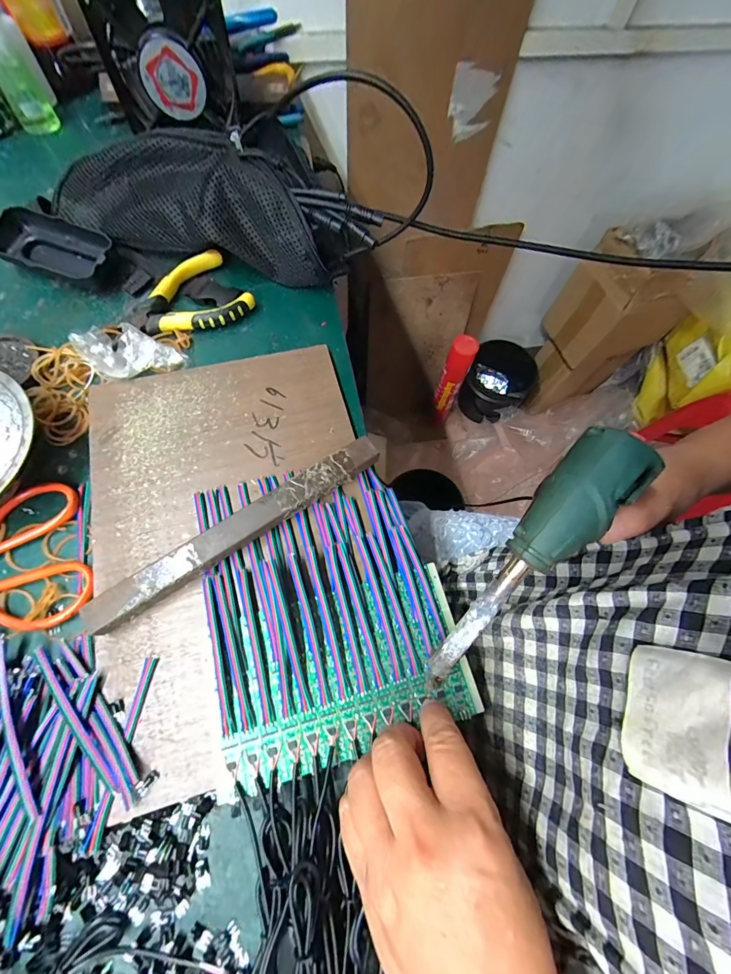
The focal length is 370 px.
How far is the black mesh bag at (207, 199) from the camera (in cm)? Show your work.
Edges: (50, 204), (328, 272)
Physical span ≈ 26.3 cm
Apparent span = √((328 − 50)² + (272 − 204)²) = 286 px
Distance from the camera = focal length × physical span ÷ apparent span = 370 × 26.3 ÷ 286 = 34.0 cm
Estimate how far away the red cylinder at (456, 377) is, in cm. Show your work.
Edges: (471, 336), (437, 413)
Physical span ≈ 22.6 cm
Apparent span = √((471 − 437)² + (413 − 336)²) = 84 px
Distance from the camera = focal length × physical span ÷ apparent span = 370 × 22.6 ÷ 84 = 99.5 cm
